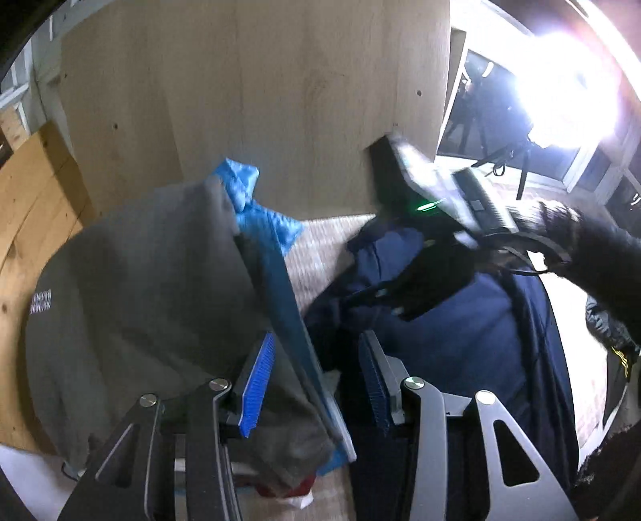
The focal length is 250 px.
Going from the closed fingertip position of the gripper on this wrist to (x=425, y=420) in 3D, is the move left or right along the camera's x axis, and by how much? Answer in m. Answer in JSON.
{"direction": "right", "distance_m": 0.030}

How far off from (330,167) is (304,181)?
1.81 inches

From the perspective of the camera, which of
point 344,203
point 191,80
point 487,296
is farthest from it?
point 344,203

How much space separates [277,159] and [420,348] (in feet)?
1.030

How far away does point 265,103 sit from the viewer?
10.39 inches

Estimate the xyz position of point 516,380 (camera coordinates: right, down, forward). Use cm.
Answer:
(27.0, 14.9, 22.9)

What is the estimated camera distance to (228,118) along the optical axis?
0.253 meters

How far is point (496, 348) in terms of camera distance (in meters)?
0.255

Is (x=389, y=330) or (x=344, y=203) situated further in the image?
(x=344, y=203)

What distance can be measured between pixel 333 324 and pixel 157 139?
0.309 m

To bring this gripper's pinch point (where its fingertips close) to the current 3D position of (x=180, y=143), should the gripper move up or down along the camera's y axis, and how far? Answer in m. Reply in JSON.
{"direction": "up", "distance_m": 0.194}

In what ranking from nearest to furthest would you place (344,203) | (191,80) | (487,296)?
(191,80) → (487,296) → (344,203)

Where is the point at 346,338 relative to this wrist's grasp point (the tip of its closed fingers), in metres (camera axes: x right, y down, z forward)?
(0.031, 0.040, 0.134)

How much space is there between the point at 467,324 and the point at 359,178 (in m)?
0.279

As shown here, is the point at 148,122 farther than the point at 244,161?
No

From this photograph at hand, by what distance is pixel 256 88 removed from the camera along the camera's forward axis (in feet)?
0.798

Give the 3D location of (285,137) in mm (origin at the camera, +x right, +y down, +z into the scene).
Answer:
(-46, -187, 307)

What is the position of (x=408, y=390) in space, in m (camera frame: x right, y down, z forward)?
(0.029, 0.039, 0.069)

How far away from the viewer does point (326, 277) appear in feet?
1.018

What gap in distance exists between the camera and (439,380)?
0.237 m

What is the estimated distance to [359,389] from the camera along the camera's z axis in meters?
0.237

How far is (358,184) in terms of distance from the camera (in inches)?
15.43

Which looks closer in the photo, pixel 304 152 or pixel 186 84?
pixel 186 84

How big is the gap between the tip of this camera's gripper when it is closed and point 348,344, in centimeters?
14.3

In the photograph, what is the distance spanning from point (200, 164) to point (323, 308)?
0.793 ft

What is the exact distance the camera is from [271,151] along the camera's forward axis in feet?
1.030

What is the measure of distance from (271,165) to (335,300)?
8.38 inches
